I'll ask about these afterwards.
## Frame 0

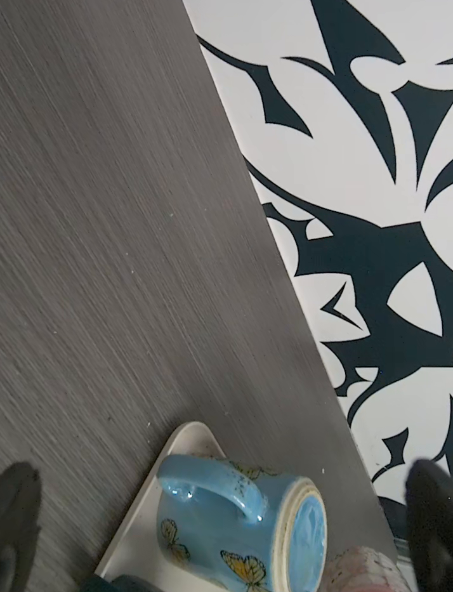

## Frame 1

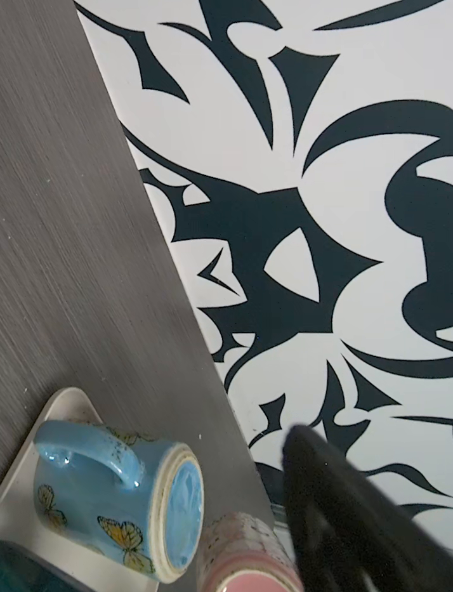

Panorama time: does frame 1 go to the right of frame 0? Yes.
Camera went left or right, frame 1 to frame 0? Left.
